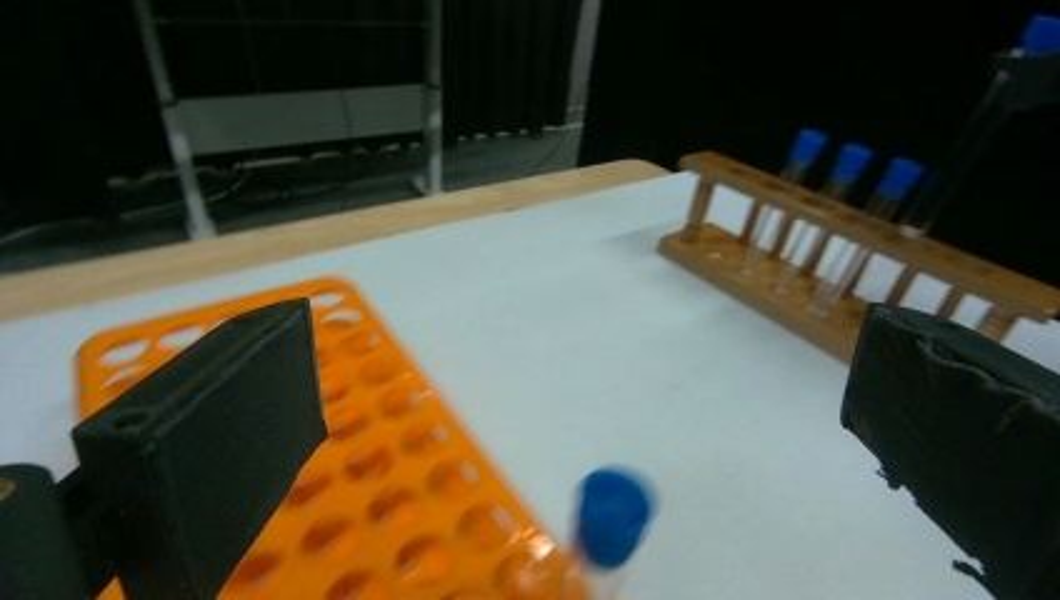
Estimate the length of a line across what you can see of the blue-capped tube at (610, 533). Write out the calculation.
Real span: about 1.4 cm
Edges: (576, 529), (643, 537)
Span in pixels = sqrt((643 - 576)^2 + (537 - 529)^2) = 67 px
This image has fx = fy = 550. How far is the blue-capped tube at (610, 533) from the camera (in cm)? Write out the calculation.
Depth = focal length * real span / span in pixels = 550 * 1.4 / 67 = 11.5 cm
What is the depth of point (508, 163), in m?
2.338
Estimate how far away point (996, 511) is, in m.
0.063
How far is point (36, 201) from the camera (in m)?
1.441
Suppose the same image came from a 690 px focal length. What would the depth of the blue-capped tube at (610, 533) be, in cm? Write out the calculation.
Depth = focal length * real span / span in pixels = 690 * 1.4 / 67 = 14.4 cm
